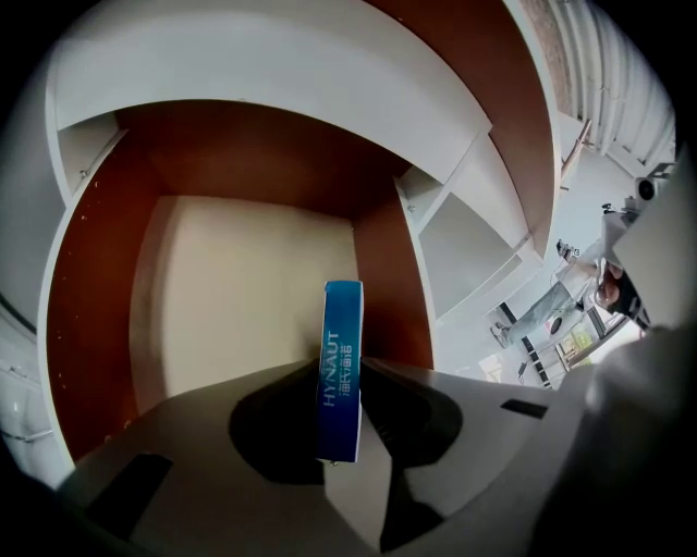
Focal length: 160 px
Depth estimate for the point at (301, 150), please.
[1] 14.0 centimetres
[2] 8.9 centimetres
[1]
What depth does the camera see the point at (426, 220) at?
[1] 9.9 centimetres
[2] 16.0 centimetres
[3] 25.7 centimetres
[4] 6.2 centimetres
[2]
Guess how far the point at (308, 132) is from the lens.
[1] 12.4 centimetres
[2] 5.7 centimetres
[1]
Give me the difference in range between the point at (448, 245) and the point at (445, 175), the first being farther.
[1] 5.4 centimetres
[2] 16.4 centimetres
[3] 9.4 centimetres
[2]
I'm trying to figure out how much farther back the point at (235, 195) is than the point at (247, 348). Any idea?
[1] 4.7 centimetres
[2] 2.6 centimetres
[2]
